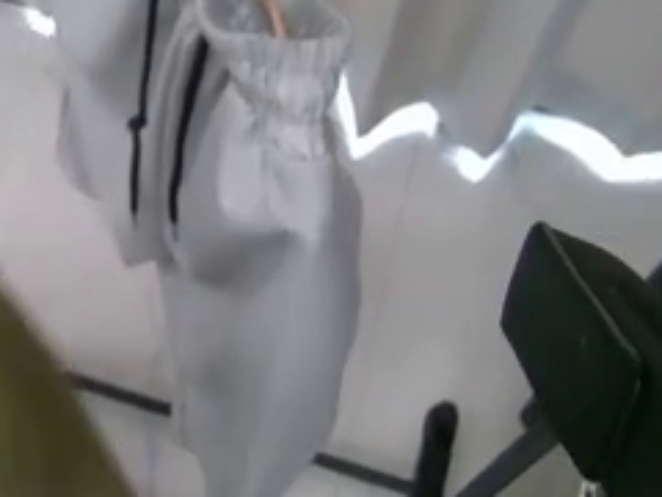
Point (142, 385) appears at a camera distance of 1.25 m.
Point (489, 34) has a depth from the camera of 1.32 m.
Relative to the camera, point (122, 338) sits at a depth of 1.28 m.
